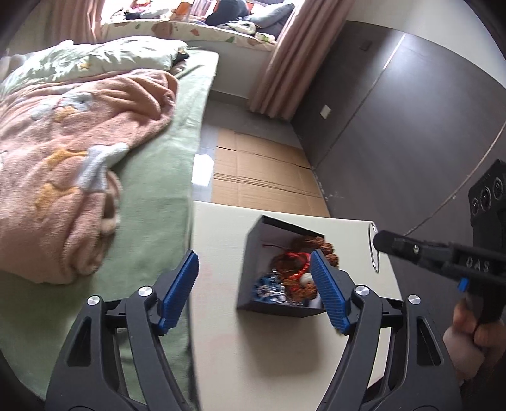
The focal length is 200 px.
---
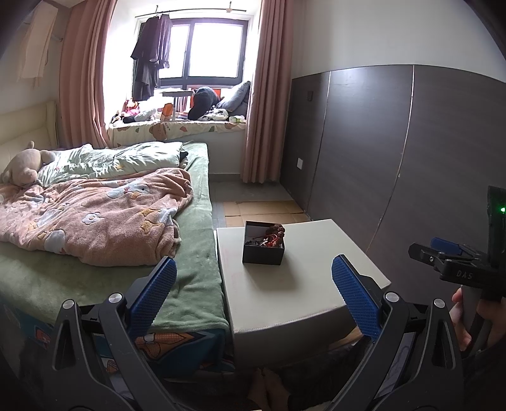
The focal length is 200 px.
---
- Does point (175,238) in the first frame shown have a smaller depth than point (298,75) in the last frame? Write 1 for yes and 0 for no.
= 1
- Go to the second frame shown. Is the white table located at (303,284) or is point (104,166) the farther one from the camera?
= point (104,166)
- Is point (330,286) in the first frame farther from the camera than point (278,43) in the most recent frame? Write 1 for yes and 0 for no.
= 0
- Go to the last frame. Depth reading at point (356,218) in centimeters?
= 104.7
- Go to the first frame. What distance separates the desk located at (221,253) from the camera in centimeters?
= 26.6
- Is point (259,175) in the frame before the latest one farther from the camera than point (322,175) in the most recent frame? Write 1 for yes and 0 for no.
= 0
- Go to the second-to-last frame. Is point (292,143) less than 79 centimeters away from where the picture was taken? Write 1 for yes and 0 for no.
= 0
